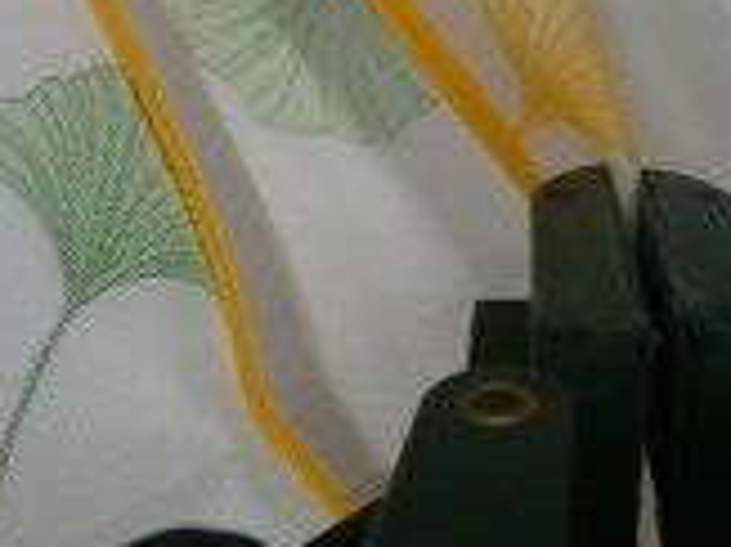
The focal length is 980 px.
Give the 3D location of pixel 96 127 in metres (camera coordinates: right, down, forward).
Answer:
(-0.038, -0.022, 0.150)

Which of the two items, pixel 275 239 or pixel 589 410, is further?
pixel 275 239

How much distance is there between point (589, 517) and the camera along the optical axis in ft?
0.260

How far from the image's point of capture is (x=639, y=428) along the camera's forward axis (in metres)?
0.078

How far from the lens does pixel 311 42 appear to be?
151 millimetres

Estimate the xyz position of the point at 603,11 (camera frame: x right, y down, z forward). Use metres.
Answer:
(0.037, -0.041, 0.145)

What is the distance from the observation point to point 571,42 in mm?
143

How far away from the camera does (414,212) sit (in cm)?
13.5

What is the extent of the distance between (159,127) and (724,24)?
89mm

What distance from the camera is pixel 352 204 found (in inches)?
5.32

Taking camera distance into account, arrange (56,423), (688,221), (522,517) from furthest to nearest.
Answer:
(56,423) > (688,221) > (522,517)

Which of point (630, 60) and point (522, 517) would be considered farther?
point (630, 60)

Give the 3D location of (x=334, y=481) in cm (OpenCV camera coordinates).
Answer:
(-0.3, 2.7, 13.0)

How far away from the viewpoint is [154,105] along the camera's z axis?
0.493ft

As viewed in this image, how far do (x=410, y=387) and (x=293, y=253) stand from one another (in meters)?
0.029

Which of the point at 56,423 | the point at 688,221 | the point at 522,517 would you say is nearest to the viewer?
the point at 522,517

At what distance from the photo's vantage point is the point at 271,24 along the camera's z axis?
0.152m

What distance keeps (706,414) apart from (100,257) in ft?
0.317

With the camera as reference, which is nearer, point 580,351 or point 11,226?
point 580,351

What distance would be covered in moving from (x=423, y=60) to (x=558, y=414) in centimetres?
8.4

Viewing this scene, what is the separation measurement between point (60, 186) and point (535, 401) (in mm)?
98

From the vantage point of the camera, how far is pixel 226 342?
0.143m

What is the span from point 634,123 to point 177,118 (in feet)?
0.224
